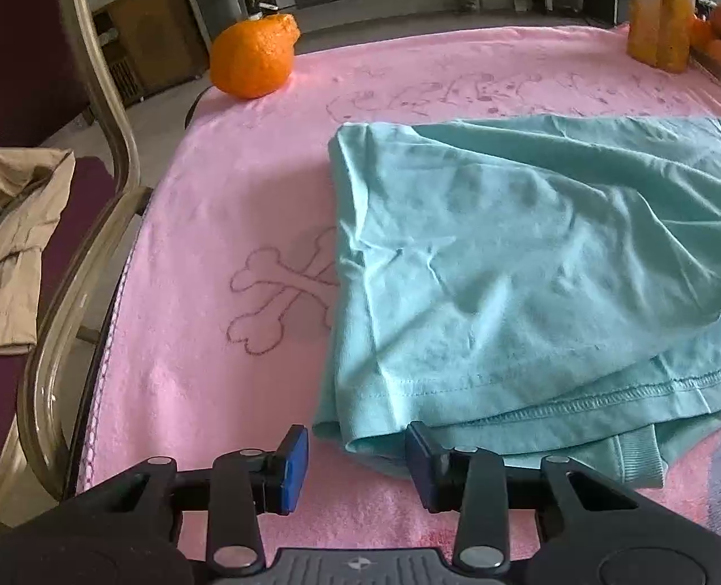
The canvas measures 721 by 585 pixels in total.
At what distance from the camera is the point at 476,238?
0.697ft

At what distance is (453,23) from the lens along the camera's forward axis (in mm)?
1767

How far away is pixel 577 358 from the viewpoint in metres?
0.159

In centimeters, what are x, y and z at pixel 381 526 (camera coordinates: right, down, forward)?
(0.8, 8.5, 13.7)

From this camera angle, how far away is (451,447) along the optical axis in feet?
0.490

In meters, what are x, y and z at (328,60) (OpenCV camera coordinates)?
(-0.039, -0.295, 0.475)

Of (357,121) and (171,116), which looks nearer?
(357,121)

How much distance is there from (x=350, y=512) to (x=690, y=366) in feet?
0.530

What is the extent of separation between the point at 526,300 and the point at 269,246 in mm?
151

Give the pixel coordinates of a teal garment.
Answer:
(544, 276)

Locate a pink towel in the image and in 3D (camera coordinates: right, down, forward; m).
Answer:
(245,206), at (-0.081, -0.062, 0.287)

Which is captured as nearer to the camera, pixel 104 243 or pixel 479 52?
pixel 104 243

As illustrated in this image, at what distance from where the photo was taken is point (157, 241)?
0.926ft

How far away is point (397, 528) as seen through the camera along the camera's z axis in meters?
0.135

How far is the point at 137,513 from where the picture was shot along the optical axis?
2.51 inches

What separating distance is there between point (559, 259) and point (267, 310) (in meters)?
0.152

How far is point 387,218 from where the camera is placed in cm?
22.7

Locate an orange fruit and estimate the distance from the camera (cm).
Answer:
(253, 60), 38.3 cm

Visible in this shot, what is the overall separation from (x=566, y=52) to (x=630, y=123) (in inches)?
8.94

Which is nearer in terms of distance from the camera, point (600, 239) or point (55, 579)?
point (55, 579)
